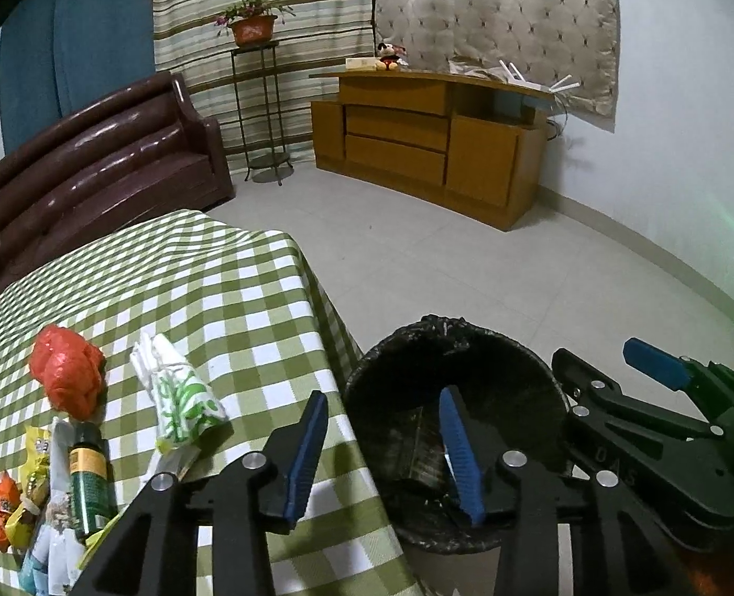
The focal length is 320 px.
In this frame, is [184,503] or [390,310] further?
[390,310]

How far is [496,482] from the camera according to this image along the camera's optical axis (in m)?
0.065

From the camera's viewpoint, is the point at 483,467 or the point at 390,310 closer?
the point at 483,467

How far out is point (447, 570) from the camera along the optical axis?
0.468m

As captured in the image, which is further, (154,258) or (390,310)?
(390,310)

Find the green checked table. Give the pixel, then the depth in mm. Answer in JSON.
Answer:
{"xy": [194, 281], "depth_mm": 222}

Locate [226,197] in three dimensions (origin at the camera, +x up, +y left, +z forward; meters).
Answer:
(0.628, 0.868, 1.786)

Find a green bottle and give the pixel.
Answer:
(87, 480)

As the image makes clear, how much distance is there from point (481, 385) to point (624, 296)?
1220 mm

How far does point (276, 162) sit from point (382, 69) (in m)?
0.910

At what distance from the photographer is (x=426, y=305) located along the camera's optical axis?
1.057 meters

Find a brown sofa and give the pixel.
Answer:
[89, 166]

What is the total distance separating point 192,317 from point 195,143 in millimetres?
1970

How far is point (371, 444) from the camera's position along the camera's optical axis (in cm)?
29.5

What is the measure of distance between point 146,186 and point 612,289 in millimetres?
2305

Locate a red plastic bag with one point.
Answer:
(66, 370)

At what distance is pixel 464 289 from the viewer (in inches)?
43.59

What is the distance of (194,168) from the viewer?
60.01 inches

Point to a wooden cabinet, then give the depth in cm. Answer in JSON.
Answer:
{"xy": [431, 140], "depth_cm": 135.9}

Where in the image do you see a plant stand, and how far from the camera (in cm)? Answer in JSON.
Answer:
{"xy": [260, 103], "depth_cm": 175.7}

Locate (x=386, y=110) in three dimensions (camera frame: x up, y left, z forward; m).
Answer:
(0.945, -0.088, 1.427)

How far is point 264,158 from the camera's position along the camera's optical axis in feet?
6.431

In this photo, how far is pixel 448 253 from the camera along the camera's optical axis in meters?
1.269
